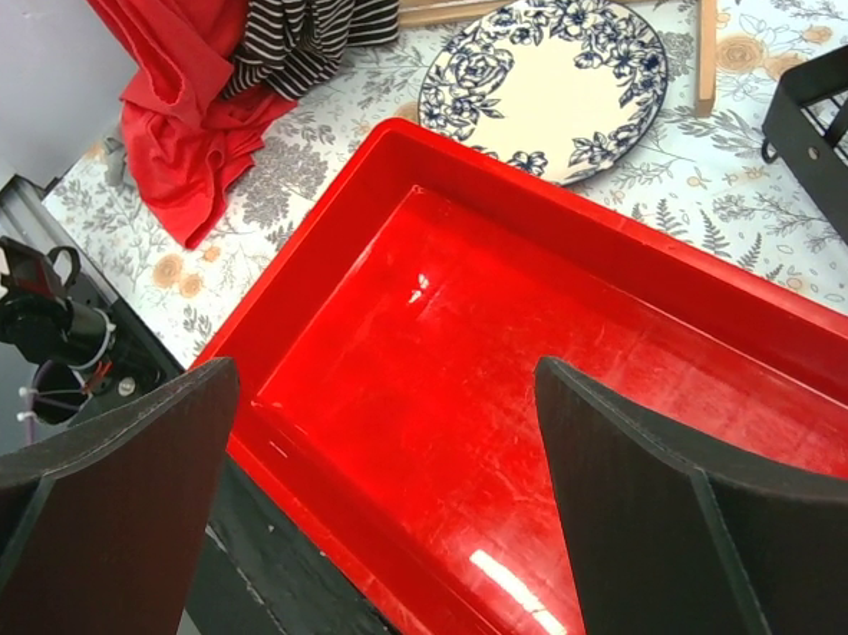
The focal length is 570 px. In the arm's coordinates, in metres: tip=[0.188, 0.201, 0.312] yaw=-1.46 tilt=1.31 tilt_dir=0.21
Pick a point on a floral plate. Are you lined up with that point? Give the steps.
Floral plate: at (550, 86)
Going straight down, the gripper lands at: (529, 483)
Gap right in the picture ≈ 0.053 m
Gap up in the picture ≈ 0.343 m
Picture right, in the arm's axes = (cos(yaw), sin(yaw)) = (cos(-1.46), sin(-1.46)) = (0.111, -0.994)
Picture up, in the arm's axes = (-sin(yaw), cos(yaw)) = (0.994, 0.111)
Move = gap right * picture right + gap up * picture up = 0.053 * (0.111, -0.994) + 0.343 * (0.994, 0.111) = (0.347, -0.015) m
Target = tip + move = (0.188, 0.201) + (0.347, -0.015) = (0.535, 0.186) m
Length of the move = sqrt(0.347^2 + (-0.015)^2) = 0.347 m
Lined up (within 0.02 m)? 0.347 >= 0.02, so no
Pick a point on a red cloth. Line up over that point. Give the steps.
Red cloth: at (174, 3)
Going straight down, the gripper lands at: (529, 483)
Gap right in the picture ≈ -0.230 m
Gap up in the picture ≈ 0.368 m
Picture right, in the arm's axes = (cos(yaw), sin(yaw)) = (cos(-1.46), sin(-1.46)) = (0.111, -0.994)
Picture up, in the arm's axes = (-sin(yaw), cos(yaw)) = (0.994, 0.111)
Move = gap right * picture right + gap up * picture up = -0.230 * (0.111, -0.994) + 0.368 * (0.994, 0.111) = (0.340, 0.269) m
Target = tip + move = (0.188, 0.201) + (0.340, 0.269) = (0.528, 0.470) m
Length of the move = sqrt(0.340^2 + 0.269^2) = 0.434 m
Lined up before moving (within 0.02 m)? 0.434 >= 0.02, so no
